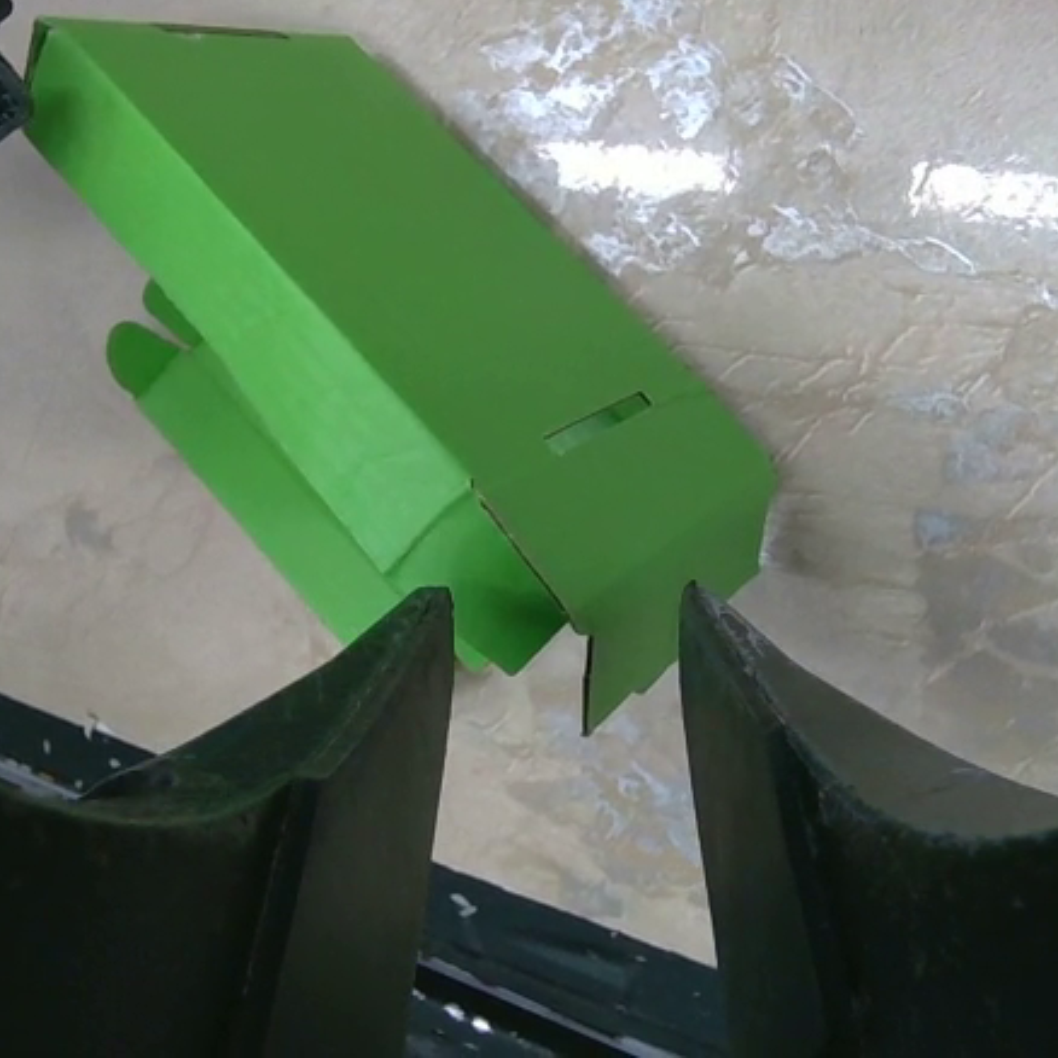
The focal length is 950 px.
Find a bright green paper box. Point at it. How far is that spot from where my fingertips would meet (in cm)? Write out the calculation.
Where the fingertips would meet: pixel (560, 607), depth: about 14.9 cm
Bright green paper box: pixel (409, 387), depth: about 16.0 cm
Ahead = object depth - fingertip depth = 16.0 - 14.9 = 1.1 cm
Right of the fingertips: about -2.6 cm
Down from the fingertips: about -3.6 cm
Total distance = sqrt(ahead^2 + right^2 + down^2) = sqrt(1.1^2 + (-2.6)^2 + (-3.6)^2) = 4.6 cm
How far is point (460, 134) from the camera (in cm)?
23.8
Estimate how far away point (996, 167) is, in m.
0.19
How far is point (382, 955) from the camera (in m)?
0.10
